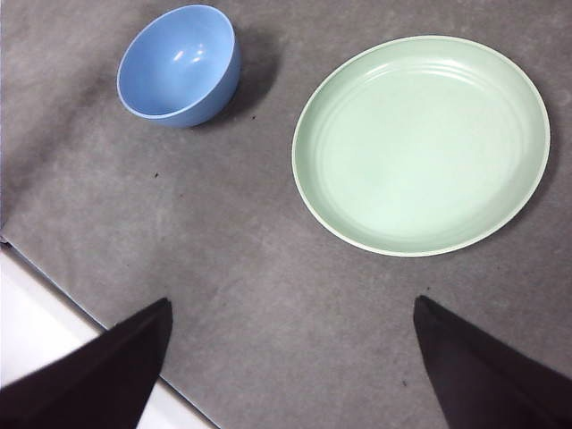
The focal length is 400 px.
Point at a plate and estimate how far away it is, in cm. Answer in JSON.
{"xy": [420, 144], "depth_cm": 34.8}
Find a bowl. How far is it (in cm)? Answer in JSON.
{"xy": [180, 65], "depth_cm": 46.2}
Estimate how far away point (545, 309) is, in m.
0.28
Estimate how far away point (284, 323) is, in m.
0.34
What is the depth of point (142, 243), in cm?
41.0
